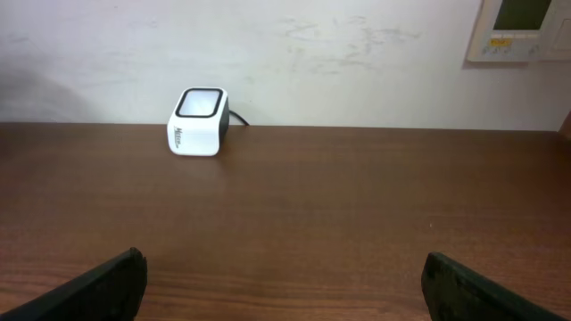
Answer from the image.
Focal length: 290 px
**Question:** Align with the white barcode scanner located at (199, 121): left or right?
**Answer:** Confirmed: left.

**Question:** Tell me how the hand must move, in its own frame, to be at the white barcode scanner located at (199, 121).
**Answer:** It's 14.4cm to the left, 7.3cm down and 39.9cm forward.

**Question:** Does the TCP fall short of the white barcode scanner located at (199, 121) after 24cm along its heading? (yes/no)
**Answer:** Yes.

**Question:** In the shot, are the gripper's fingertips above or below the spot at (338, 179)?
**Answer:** In the shot, the gripper's fingertips are below the spot at (338, 179).

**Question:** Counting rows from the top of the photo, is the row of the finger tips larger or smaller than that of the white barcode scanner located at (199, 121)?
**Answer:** The row number is larger for the finger tips.

